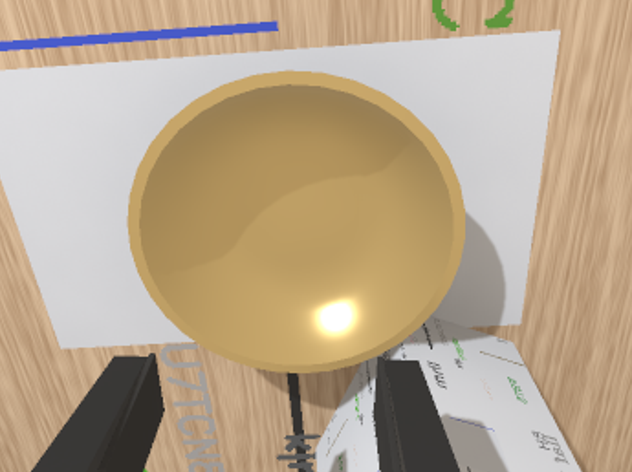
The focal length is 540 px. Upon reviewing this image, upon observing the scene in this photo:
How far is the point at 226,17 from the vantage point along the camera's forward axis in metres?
0.14

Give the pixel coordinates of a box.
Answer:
(497,467)

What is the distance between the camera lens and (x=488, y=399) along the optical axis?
0.483 feet

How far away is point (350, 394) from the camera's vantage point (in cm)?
18.5

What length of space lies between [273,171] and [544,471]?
10.2 centimetres

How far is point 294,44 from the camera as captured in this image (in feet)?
0.46

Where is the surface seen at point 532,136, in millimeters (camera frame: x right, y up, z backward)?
(60, 28, -150)

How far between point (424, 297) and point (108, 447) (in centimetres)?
9.3

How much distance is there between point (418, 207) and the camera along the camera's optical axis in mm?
147

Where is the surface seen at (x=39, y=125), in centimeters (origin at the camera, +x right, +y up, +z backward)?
(-7.6, 3.0, -14.8)

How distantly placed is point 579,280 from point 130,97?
0.475ft

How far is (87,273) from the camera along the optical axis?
0.17 metres

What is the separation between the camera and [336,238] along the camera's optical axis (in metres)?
0.16

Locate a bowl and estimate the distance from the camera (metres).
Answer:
[295,222], 0.157 metres

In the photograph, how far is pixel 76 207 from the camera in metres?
0.16
